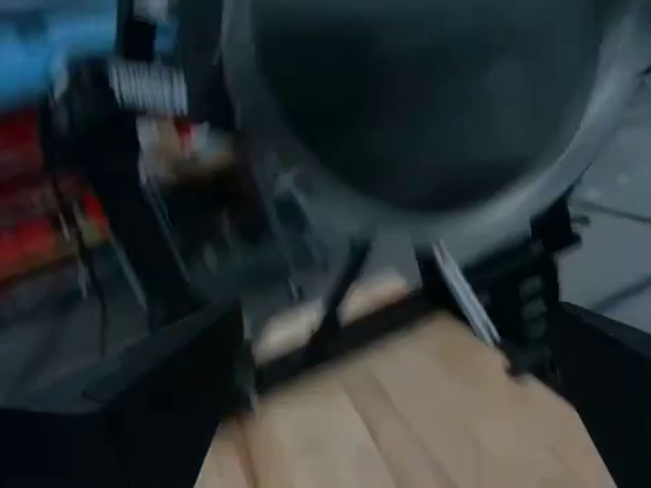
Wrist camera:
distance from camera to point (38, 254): 106.2 inches.
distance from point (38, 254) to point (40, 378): 35.1 inches.
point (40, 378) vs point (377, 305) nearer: Point (377, 305).
